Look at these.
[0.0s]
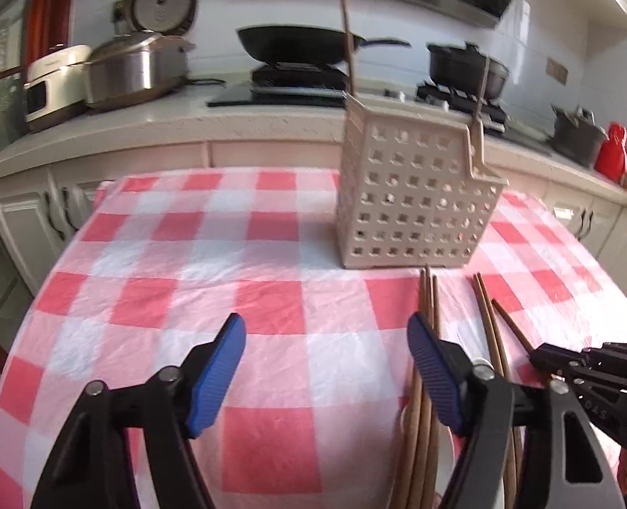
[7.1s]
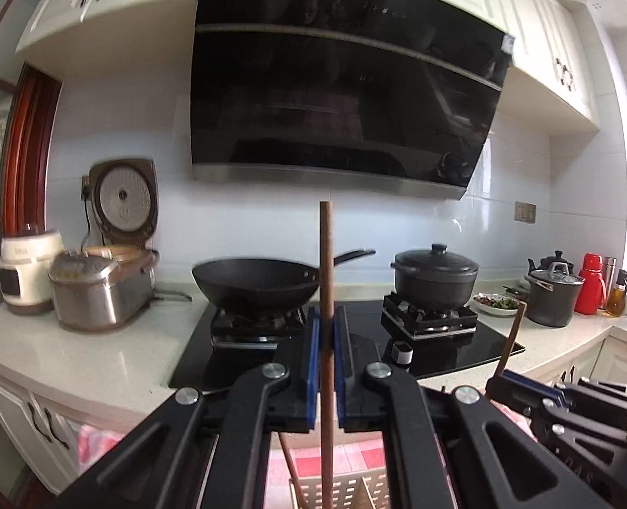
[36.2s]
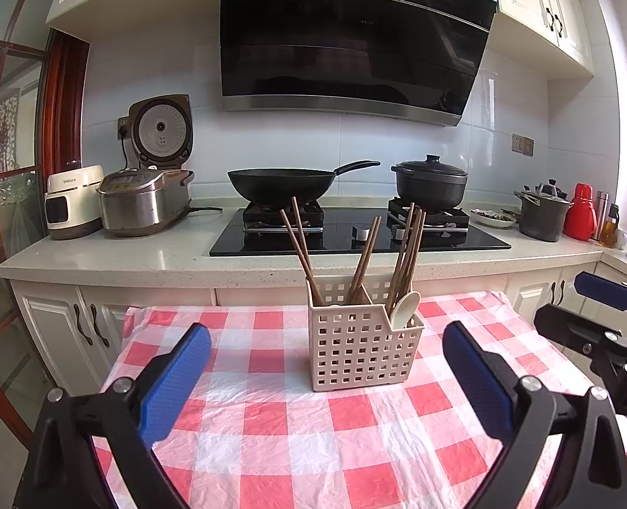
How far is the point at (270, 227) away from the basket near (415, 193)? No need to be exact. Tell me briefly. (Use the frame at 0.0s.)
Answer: My estimate is 165 millimetres.
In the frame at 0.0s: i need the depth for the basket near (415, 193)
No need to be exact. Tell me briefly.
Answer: I'd say 216 millimetres.
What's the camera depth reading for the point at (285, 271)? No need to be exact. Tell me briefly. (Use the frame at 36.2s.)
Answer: Maybe 538 millimetres.
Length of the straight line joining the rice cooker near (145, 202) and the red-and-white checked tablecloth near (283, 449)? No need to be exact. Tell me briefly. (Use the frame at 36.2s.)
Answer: Best guess: 695 millimetres.
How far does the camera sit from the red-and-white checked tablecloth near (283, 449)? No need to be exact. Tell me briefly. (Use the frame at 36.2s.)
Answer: Around 277 millimetres.
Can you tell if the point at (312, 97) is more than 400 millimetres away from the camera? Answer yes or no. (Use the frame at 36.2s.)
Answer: Yes.
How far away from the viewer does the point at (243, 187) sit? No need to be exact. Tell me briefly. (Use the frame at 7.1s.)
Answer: Roughly 882 millimetres.
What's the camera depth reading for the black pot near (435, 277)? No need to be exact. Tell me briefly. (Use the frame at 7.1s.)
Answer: 628 millimetres.
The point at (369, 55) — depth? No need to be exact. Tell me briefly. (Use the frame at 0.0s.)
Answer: The point at (369, 55) sits about 792 millimetres away.
